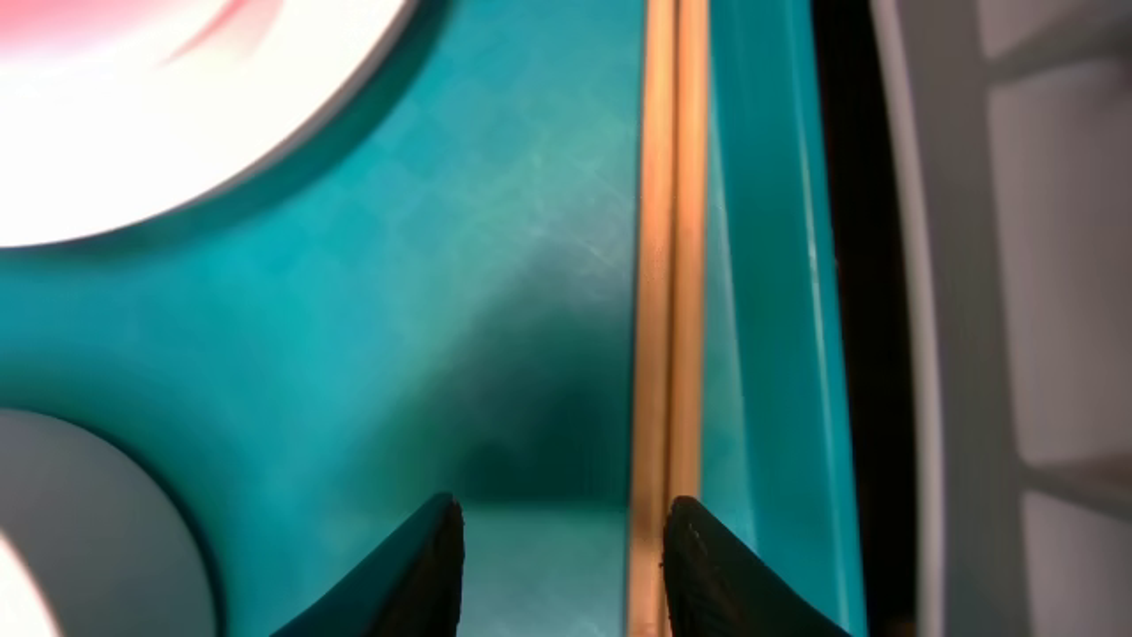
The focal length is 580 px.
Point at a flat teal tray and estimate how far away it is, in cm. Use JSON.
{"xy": [443, 319], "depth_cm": 12.8}
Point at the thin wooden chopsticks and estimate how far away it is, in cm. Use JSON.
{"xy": [669, 266], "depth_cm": 12.3}
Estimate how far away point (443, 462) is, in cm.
12.7
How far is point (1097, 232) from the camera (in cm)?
6.7
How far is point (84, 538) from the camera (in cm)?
9.5
